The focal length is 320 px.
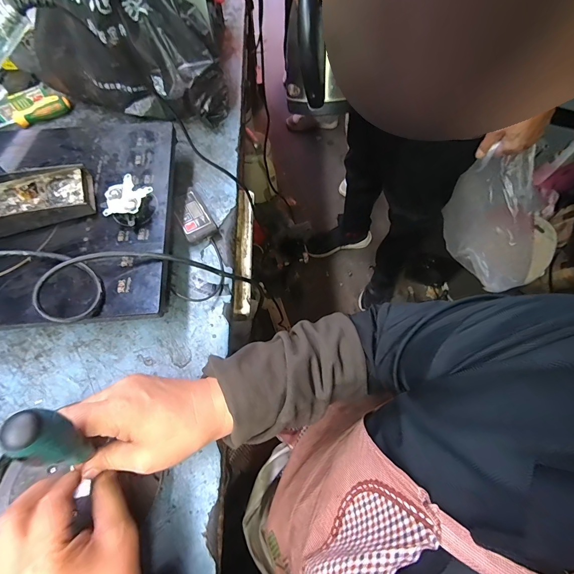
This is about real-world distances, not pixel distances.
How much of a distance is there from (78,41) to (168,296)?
0.39m

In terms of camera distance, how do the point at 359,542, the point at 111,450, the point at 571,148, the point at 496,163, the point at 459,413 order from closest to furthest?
the point at 459,413 < the point at 359,542 < the point at 111,450 < the point at 496,163 < the point at 571,148

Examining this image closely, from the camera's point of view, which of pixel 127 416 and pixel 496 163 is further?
pixel 496 163

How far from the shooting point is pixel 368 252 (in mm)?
1368

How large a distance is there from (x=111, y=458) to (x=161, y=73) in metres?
0.53

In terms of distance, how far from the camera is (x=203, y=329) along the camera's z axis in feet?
1.38

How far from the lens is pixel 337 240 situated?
1.37m

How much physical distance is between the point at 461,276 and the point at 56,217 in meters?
1.21

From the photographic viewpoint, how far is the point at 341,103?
631 millimetres

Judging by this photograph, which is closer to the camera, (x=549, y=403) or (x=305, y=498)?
(x=549, y=403)

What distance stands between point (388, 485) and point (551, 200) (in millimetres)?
1429

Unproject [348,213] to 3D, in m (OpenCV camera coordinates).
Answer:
(0.226, -0.266, 1.179)

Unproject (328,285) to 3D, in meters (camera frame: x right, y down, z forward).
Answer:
(0.170, -0.005, 1.330)

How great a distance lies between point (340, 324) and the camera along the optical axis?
368 millimetres

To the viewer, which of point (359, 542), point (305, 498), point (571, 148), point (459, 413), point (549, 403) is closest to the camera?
point (549, 403)

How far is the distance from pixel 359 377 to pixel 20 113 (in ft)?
2.27

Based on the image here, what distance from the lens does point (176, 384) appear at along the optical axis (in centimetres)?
30.9

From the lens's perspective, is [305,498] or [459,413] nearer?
[459,413]

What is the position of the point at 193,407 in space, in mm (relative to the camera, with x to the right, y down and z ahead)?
(-84, 108, 291)

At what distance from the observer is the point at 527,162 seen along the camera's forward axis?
611 mm

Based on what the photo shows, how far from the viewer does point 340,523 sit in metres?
0.28

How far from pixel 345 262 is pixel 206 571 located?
1151mm

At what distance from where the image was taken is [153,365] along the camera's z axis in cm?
40.3
